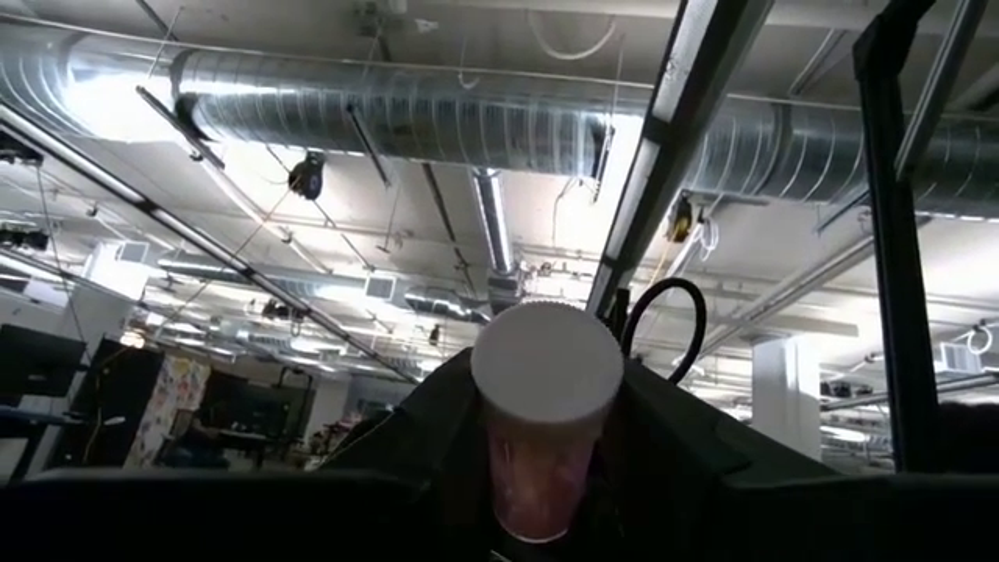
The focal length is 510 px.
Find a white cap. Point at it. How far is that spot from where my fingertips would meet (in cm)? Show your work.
Where the fingertips would meet: pixel (549, 373), depth ≈ 11.0 cm
White cap: pixel (547, 353), depth ≈ 8.8 cm
Forward = object depth − fingertip depth = 8.8 − 11.0 = -2.2 cm
Right of the fingertips ≈ -0.2 cm
Down from the fingertips ≈ -0.7 cm
Total distance = √(forward² + right² + down²) = √((-2.2)² + (-0.2)² + (-0.7)²) = 2.3 cm
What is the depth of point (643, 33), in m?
2.221
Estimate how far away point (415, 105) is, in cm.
243.4
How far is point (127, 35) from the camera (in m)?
2.695
